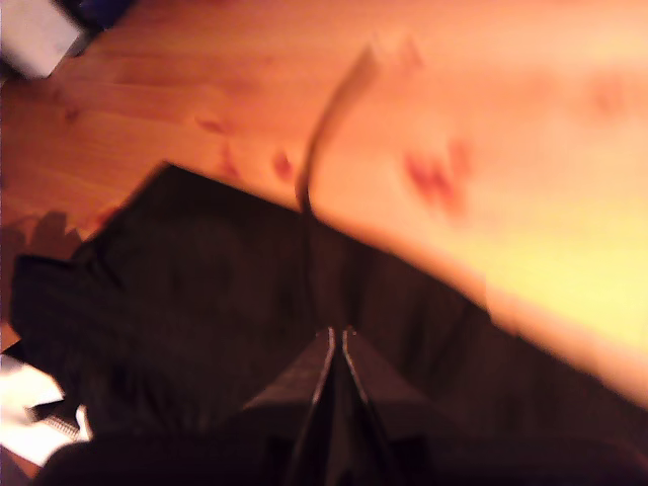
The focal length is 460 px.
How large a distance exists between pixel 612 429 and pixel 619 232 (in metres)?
0.111

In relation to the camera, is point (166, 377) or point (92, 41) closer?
point (166, 377)

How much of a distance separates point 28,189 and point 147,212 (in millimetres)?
221

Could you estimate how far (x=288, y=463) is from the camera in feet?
0.223

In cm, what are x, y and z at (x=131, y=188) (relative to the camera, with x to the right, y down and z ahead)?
(-20.4, -5.6, 47.3)

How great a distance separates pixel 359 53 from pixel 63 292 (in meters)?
0.355

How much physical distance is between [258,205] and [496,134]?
0.636ft

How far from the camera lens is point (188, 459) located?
0.054 metres

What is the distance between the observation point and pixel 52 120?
0.618m

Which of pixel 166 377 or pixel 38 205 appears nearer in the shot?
pixel 166 377

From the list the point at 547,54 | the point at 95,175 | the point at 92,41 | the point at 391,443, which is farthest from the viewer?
the point at 92,41

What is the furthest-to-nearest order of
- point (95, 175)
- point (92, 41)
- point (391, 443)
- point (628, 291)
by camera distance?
point (92, 41) > point (95, 175) > point (628, 291) > point (391, 443)

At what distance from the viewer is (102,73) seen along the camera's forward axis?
63.3cm

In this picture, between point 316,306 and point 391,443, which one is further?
point 316,306

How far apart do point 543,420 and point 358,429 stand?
180 mm

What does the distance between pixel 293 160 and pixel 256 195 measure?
0.148ft

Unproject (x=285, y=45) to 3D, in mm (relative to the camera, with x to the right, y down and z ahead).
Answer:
(-49, -214, 498)

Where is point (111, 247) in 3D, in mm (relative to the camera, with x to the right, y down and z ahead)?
(-202, 4, 429)

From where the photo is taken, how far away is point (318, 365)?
10.4cm

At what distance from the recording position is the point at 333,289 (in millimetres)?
312

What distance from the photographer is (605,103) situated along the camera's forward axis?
31.5cm

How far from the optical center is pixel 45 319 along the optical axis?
16.28 inches

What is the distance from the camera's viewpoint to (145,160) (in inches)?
19.26
